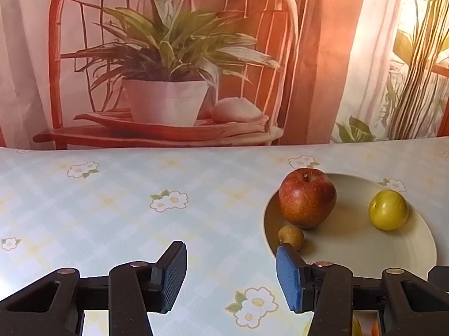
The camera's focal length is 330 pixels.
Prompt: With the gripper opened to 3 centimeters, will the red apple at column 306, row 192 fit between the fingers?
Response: no

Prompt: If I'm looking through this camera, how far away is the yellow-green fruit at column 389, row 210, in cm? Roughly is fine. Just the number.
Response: 33

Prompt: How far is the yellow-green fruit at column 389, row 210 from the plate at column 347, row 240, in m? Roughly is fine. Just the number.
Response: 0.06

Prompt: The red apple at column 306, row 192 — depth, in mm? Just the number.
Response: 319

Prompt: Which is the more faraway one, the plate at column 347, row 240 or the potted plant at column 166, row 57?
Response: potted plant

